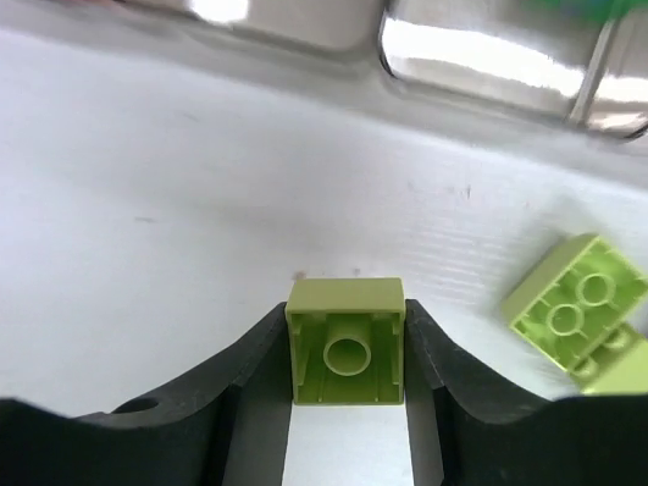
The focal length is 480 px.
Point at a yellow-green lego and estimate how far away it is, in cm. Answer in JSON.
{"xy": [344, 321], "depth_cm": 13.0}
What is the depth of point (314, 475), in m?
0.232
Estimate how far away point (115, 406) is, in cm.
22.7
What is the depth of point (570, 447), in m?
0.033
